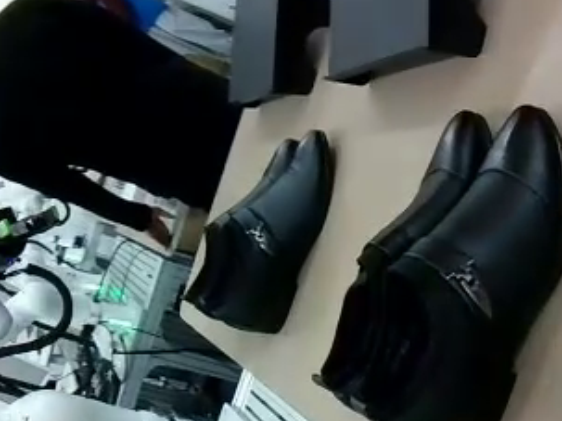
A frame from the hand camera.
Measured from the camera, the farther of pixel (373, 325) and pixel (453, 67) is pixel (453, 67).
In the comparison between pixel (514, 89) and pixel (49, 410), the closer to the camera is pixel (514, 89).
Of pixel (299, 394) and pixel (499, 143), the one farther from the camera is pixel (299, 394).
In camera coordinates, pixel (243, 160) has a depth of 119 cm.
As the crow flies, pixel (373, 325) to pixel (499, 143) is 17 cm.
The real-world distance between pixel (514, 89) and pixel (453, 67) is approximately 12 cm.
